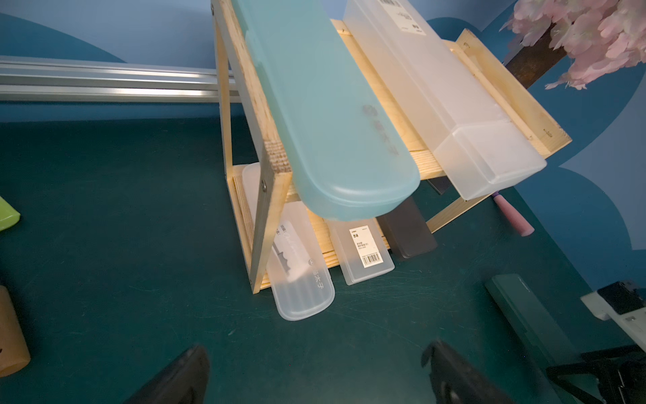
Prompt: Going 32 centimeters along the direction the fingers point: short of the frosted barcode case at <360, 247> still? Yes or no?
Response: no

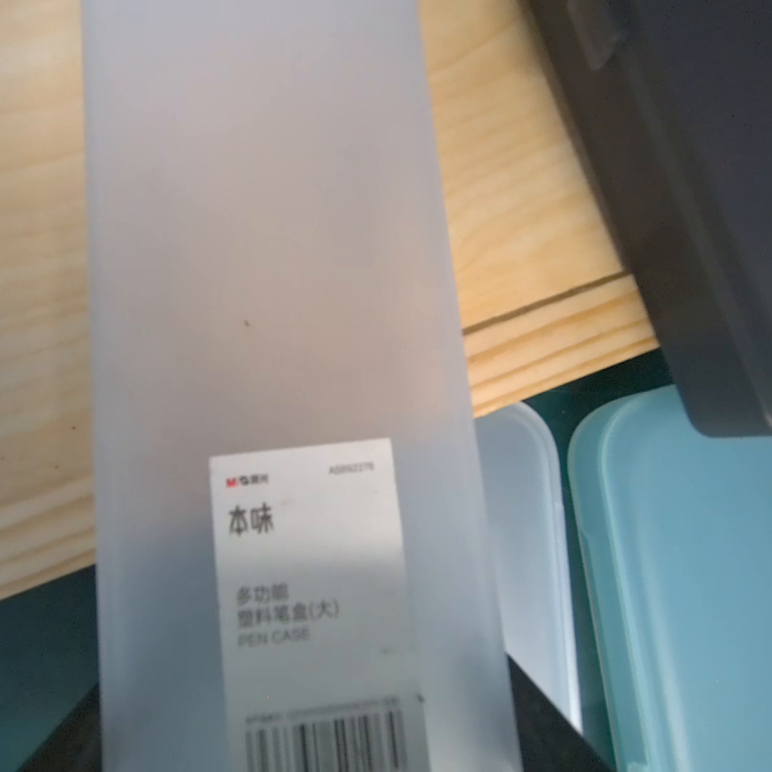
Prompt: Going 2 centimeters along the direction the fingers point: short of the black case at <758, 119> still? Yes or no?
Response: yes

